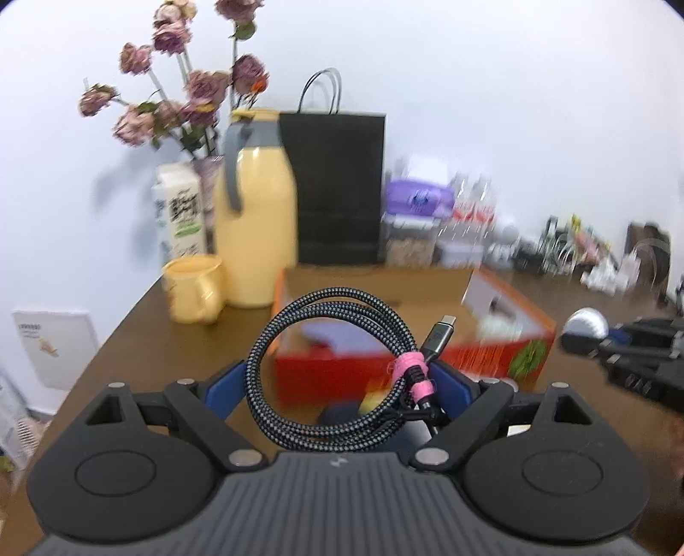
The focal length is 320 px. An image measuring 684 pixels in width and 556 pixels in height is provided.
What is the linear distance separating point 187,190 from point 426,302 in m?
0.468

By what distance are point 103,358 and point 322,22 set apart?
785 mm

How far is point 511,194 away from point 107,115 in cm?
108.3

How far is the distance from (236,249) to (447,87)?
619mm

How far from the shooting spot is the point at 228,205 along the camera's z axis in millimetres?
443

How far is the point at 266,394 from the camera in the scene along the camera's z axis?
1.060 feet

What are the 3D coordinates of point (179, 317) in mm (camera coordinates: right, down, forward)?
(-248, 49, 449)

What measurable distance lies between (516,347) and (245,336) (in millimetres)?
347

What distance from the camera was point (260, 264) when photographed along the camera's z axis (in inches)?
19.17

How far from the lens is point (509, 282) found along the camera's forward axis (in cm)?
66.0

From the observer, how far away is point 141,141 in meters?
0.421

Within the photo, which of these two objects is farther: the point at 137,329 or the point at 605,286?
the point at 605,286

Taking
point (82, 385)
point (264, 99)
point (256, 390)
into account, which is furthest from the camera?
point (264, 99)

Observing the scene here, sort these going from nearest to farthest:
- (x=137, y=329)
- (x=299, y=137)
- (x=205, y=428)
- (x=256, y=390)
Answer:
(x=205, y=428), (x=256, y=390), (x=137, y=329), (x=299, y=137)

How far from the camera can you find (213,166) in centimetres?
52.9

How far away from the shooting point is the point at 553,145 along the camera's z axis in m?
0.713

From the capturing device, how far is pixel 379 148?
570 millimetres

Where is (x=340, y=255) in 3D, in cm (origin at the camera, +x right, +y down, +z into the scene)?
(0.2, -6.1, 64.9)

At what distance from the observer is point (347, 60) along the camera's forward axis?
591 millimetres

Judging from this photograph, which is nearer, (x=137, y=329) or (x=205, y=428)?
(x=205, y=428)

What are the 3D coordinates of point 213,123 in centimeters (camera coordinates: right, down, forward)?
(-21.8, -27.9, 46.7)

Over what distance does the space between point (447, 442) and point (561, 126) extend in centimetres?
102.7

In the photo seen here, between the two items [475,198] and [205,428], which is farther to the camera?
[475,198]
